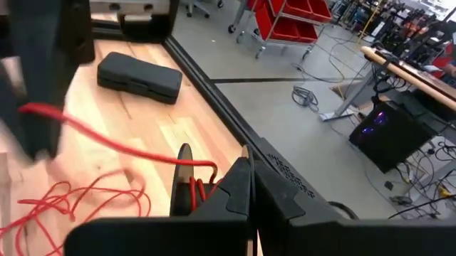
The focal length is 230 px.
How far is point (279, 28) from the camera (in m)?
3.017
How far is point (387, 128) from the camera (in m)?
2.017
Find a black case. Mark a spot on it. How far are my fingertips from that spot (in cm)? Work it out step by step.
Where the fingertips would meet: at (251, 168), depth ≈ 10.9 cm
Black case: at (139, 75), depth ≈ 45.8 cm
Ahead = object depth − fingertip depth = 45.8 − 10.9 = 34.9 cm
Right of the fingertips ≈ -19.0 cm
Down from the fingertips ≈ -12.7 cm
Total distance = √(ahead² + right² + down²) = √(34.9² + (-19.0)² + (-12.7)²) = 41.7 cm
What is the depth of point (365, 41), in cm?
482.2
